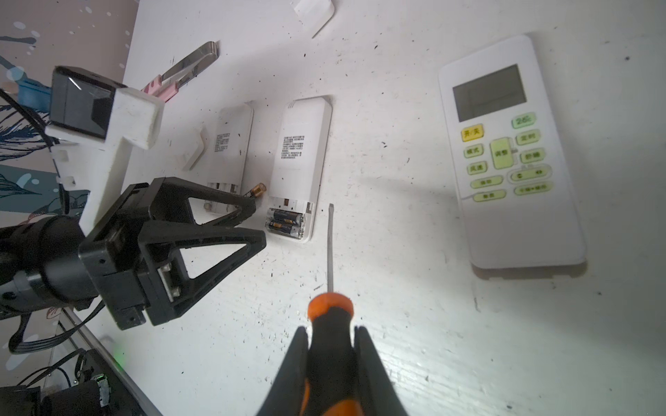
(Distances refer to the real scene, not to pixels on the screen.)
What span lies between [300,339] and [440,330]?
0.119 m

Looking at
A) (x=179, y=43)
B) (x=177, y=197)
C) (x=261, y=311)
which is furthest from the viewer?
(x=179, y=43)

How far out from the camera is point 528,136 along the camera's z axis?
0.132 metres

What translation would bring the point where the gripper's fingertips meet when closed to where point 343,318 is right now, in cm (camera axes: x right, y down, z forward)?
(0.6, -0.9, -0.3)

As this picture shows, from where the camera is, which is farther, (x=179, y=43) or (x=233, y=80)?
(x=179, y=43)

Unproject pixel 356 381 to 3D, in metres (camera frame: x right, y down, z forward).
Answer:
(0.007, 0.047, 0.066)

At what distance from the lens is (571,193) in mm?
121

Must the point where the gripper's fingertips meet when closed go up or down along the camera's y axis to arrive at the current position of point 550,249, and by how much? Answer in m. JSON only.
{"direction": "up", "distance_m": 0.028}

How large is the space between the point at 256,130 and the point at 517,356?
0.295 m

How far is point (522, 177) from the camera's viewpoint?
13.1 cm

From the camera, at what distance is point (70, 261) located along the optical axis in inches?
5.92

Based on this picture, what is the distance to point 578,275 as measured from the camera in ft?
0.419

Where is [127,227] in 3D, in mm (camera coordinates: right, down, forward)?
(-137, 14, 156)

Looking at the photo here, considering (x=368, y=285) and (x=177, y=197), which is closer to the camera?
(x=368, y=285)

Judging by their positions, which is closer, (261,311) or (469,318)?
(469,318)

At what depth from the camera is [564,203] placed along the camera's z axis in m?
0.122

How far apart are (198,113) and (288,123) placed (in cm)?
20.4

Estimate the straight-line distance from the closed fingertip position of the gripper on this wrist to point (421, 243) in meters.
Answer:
0.104

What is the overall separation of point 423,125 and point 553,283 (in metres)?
0.123

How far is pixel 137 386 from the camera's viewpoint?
33.8cm

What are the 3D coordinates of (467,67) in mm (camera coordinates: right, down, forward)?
(90, -85, 155)

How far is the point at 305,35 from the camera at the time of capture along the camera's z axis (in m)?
0.258

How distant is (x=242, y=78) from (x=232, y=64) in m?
0.037

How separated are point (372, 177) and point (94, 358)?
0.551 m

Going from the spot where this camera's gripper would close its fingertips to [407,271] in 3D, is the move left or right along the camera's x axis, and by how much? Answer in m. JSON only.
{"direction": "right", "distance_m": 0.056}

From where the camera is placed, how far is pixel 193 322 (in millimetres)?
292

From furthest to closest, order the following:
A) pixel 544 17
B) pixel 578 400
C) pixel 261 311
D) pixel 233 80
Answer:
pixel 233 80
pixel 261 311
pixel 544 17
pixel 578 400
